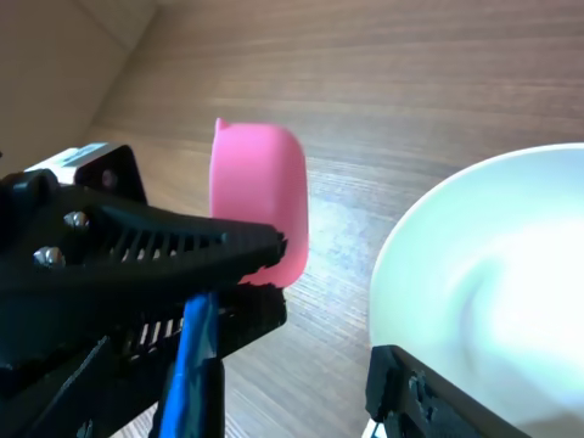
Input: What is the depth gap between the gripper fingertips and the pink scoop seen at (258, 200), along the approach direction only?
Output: 53 millimetres
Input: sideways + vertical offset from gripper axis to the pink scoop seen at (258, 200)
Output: right by 4 millimetres, up by 21 millimetres
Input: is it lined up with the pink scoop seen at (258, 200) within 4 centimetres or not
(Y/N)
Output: Y
